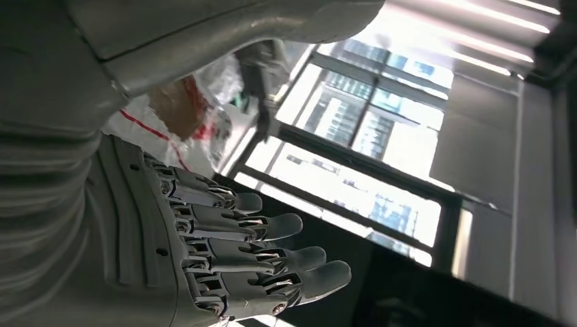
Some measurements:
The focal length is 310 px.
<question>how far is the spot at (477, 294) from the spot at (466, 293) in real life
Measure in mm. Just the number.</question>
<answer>9</answer>
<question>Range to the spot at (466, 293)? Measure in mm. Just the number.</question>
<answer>279</answer>
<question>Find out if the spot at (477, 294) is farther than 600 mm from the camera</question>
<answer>no</answer>
